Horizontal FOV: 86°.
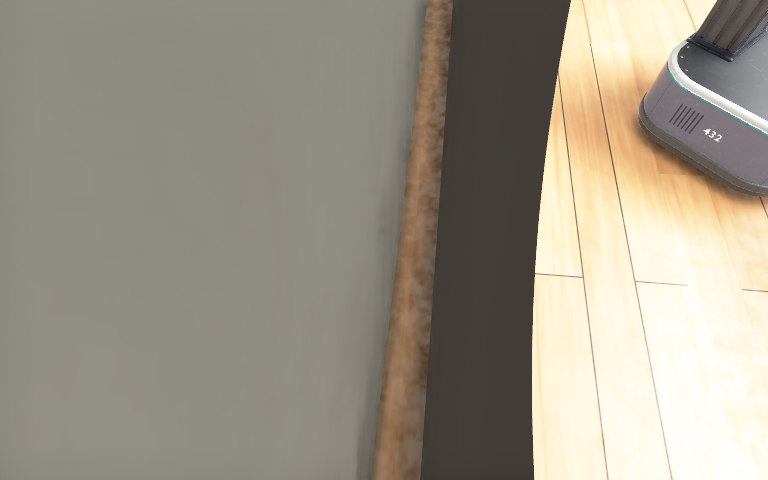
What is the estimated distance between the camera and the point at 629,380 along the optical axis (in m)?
0.977

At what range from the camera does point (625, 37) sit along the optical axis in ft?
5.161

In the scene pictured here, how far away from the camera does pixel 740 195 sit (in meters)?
1.200

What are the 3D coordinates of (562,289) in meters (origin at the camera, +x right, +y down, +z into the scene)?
(0.478, 0.132, 1.099)

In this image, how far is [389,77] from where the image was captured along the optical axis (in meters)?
0.767

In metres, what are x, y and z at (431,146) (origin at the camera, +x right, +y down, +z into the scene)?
(0.159, -0.313, 1.378)

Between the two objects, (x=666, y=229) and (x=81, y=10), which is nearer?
(x=81, y=10)

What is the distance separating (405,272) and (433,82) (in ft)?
2.567

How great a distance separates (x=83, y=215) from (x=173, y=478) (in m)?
0.124

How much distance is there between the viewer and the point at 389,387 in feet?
3.311

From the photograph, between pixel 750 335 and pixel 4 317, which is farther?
pixel 750 335

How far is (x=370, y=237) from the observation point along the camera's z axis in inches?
26.60

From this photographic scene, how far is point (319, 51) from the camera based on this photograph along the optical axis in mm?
339

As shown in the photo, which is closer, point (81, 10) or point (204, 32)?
point (81, 10)

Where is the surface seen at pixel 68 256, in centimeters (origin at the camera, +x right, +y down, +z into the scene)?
(-9.2, 0.5, 12.0)

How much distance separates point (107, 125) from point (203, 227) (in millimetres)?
66

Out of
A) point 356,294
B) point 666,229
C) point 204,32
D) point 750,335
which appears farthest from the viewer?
point 666,229

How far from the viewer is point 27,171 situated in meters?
0.106

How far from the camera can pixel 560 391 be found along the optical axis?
3.203 ft

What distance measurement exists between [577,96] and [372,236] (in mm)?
1135

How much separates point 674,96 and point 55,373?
1.435 meters

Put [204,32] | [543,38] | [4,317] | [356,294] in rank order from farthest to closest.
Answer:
[356,294]
[204,32]
[4,317]
[543,38]

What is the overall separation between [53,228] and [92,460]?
7.8 cm
